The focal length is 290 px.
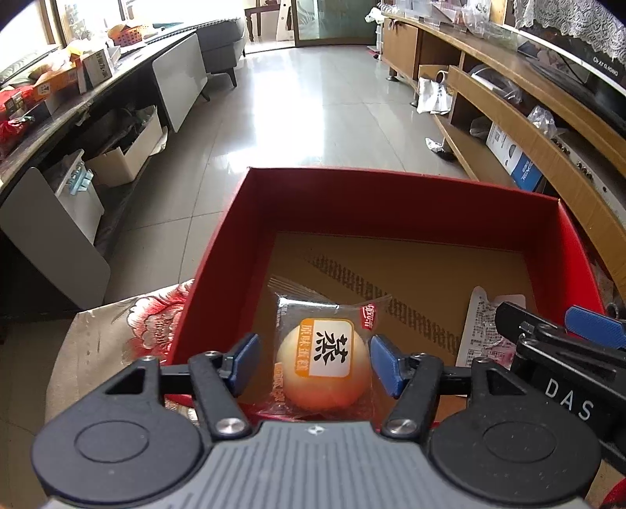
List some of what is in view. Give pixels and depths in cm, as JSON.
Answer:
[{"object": "pouch", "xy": [479, 329], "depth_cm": 18.8}, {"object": "red box", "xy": [219, 250], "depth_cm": 18.2}]

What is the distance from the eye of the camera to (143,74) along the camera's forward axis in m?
0.567

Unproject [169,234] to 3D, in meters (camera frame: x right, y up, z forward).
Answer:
(-0.358, 0.092, 0.647)

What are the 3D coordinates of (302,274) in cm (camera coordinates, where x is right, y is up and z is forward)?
(-1.1, -0.2, 23.7)

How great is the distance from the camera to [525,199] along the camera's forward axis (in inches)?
7.57

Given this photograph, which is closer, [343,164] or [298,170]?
[298,170]

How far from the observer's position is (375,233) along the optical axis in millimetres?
250

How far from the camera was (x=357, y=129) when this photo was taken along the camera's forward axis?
0.893 meters

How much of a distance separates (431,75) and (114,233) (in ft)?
3.289

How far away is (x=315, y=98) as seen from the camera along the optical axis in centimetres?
108.0

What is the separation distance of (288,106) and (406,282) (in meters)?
1.072

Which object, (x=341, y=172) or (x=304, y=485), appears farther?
(x=341, y=172)

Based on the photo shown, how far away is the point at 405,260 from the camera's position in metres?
0.238

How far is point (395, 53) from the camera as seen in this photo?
3.227 ft

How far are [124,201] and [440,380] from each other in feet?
2.259

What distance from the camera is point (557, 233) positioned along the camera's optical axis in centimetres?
18.5

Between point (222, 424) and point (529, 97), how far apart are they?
2.164ft
